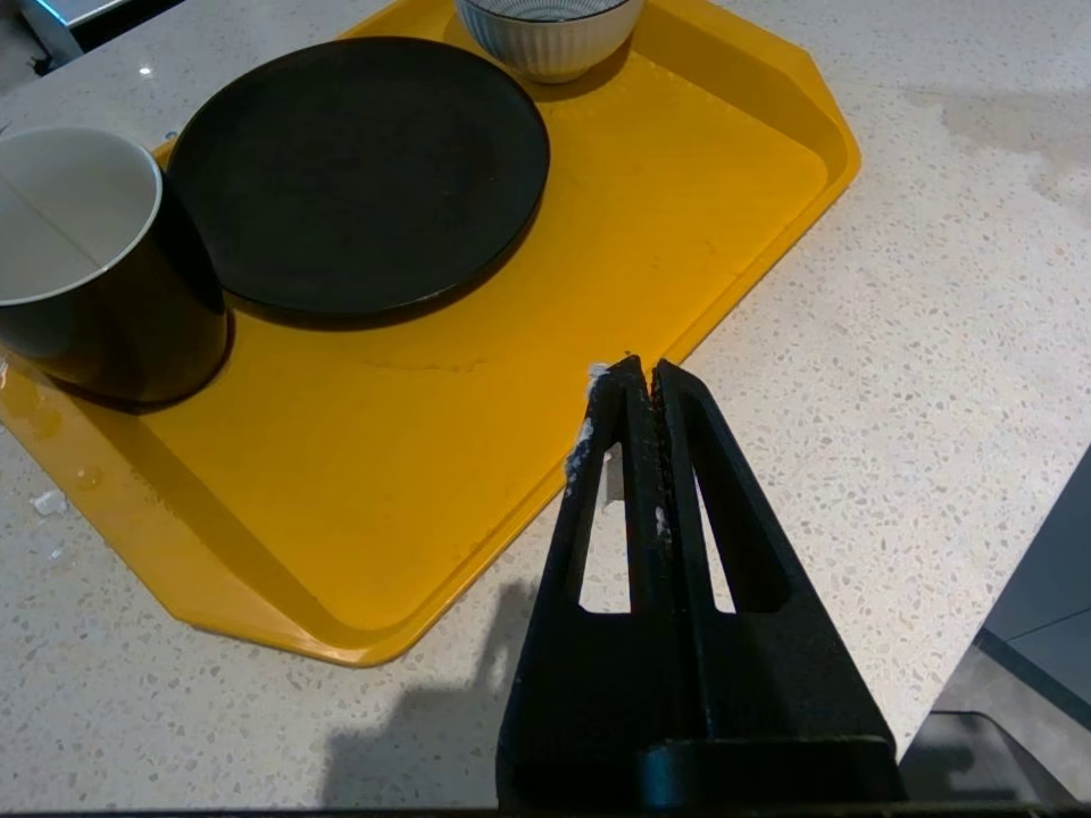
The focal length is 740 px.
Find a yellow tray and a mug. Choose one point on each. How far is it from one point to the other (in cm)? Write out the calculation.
Yellow tray: pixel (313, 498), depth ≈ 32.7 cm
Mug: pixel (50, 240), depth ≈ 31.1 cm
Gap in the image plane ≈ 15.4 cm
Depth gap = 32.7 − 31.1 = 1.6 cm
Distance = √(gap in the image plane² + depth gap²) = √(15.4² + 1.6²) = 15.5 cm
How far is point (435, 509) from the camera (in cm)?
32.6
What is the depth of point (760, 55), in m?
0.430
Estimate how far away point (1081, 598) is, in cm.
85.7
